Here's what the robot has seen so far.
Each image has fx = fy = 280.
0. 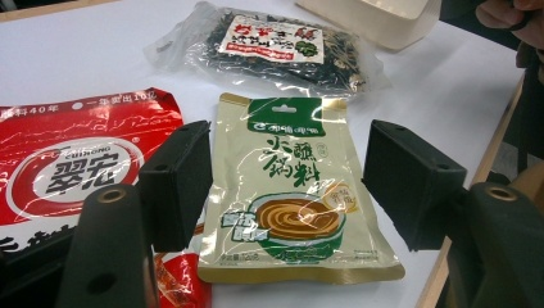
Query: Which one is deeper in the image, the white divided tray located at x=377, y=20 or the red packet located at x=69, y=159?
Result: the white divided tray
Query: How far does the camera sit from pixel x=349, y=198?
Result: 21.4 cm
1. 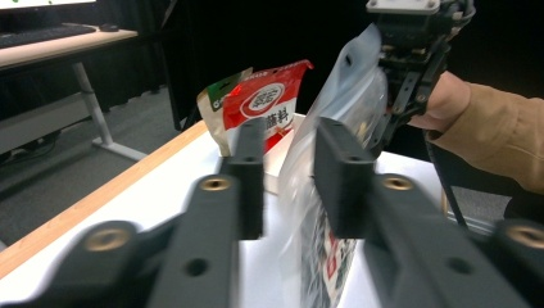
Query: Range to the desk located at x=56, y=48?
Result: 109.9 cm
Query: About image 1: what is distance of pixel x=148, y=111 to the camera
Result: 236.9 cm
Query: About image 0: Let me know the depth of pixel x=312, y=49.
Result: 33.2 cm
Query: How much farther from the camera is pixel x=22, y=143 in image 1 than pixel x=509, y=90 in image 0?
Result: 107.3 cm
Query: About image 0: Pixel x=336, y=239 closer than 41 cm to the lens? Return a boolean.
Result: true
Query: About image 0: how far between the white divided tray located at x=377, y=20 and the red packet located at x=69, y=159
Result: 41.0 cm
